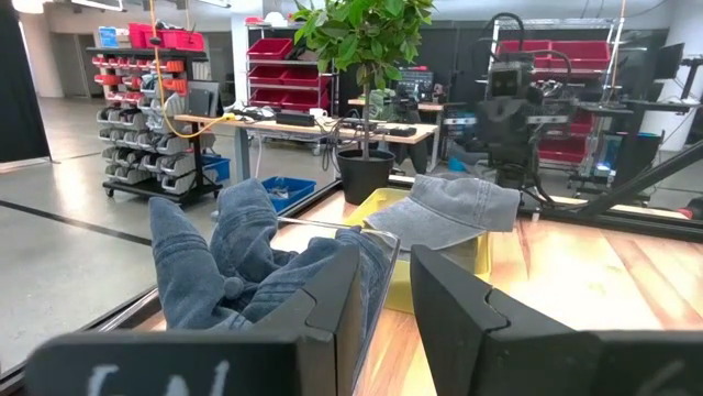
(1) Tell me which of the spot at pixel <73, 111> and the spot at pixel <102, 72> is more distant from the lens.
(a) the spot at pixel <73, 111>
(b) the spot at pixel <102, 72>
Solution: a
(2) From the camera, how far is the spot at pixel <307, 99>?
(a) 1056 cm
(b) 154 cm
(c) 556 cm
(d) 293 cm
Solution: c
(3) Depth estimate for the spot at pixel <671, 179>, please.
(a) 72 cm
(b) 149 cm
Solution: a
(4) Can you tell how far the spot at pixel <111, 65> is from the camera?
(a) 628 cm
(b) 312 cm
(c) 443 cm
Solution: b
